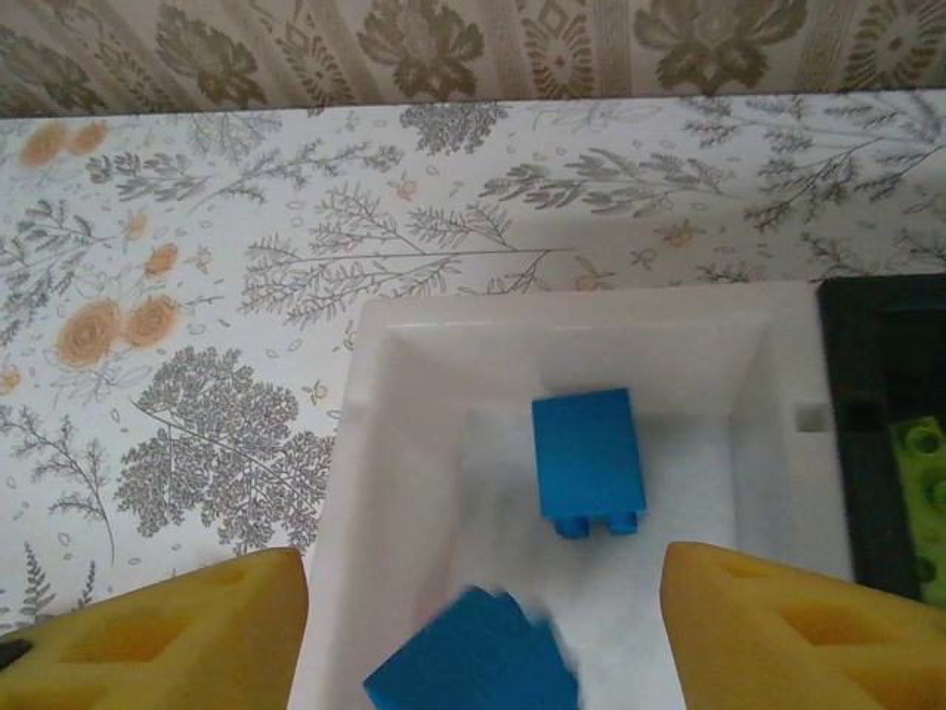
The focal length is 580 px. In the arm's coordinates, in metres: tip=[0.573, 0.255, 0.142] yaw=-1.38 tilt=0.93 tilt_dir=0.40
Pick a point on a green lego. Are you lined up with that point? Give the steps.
Green lego: pixel (924, 459)
Spot straight below the gripper: (576, 607)
Error right in the picture ≈ 0.105 m
Error up in the picture ≈ 0.035 m
Picture right, in the arm's axes = (cos(yaw), sin(yaw)) = (cos(-1.38), sin(-1.38)) = (0.190, -0.982)
Picture up, in the arm's axes = (-sin(yaw), cos(yaw)) = (0.982, 0.190)
Move = error right × picture right + error up × picture up = 0.105 × (0.190, -0.982) + 0.035 × (0.982, 0.190) = (0.054, -0.096) m
New position = tip + move = (0.573, 0.255) + (0.054, -0.096) = (0.627, 0.159) m
Distance to move = √(0.054² + (-0.096)²) = 0.110 m
Lined up (within 0.02 m)? 0.110 ≥ 0.02, so no
